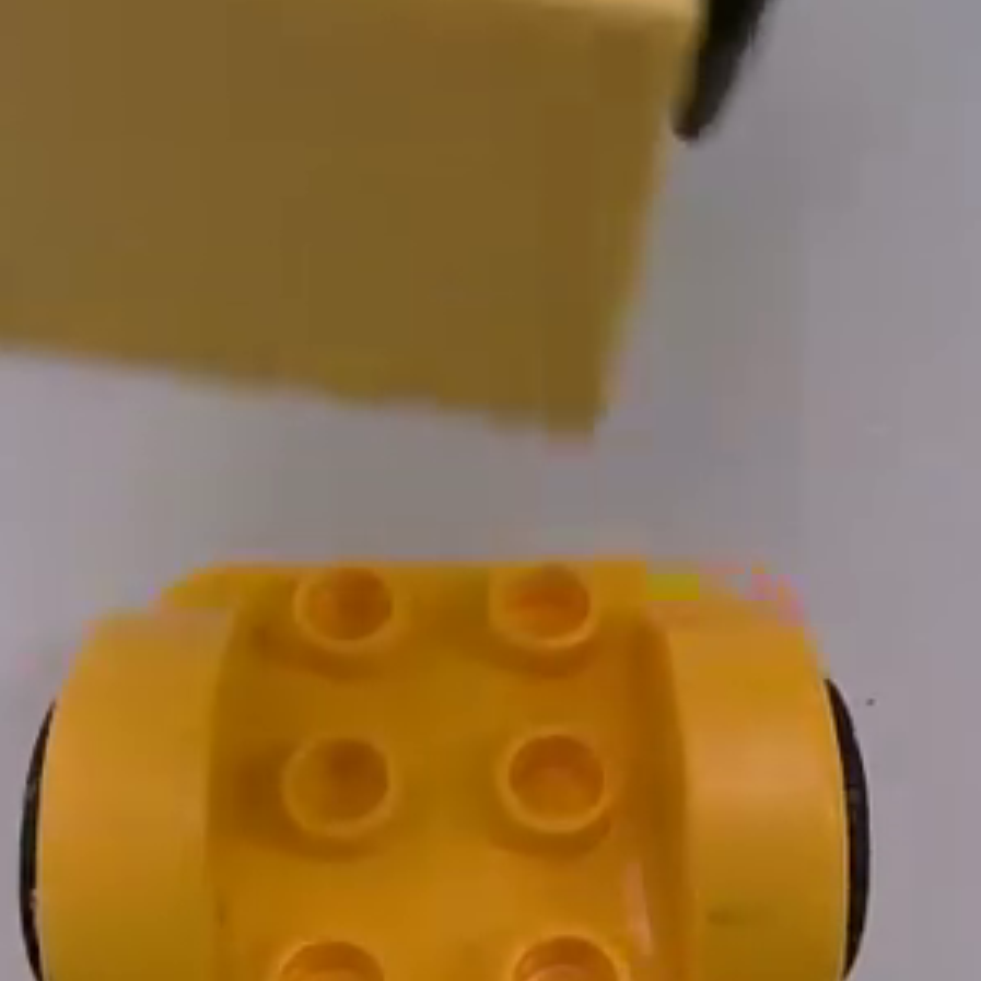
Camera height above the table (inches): 4.3
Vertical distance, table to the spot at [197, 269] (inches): 3.1
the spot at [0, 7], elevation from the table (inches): 3.4
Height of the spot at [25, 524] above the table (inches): 0.0
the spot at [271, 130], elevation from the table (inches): 3.3
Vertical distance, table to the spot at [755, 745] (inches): 1.3
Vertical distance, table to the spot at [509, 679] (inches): 0.9
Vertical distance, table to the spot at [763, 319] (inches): 0.0
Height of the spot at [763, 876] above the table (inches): 1.1
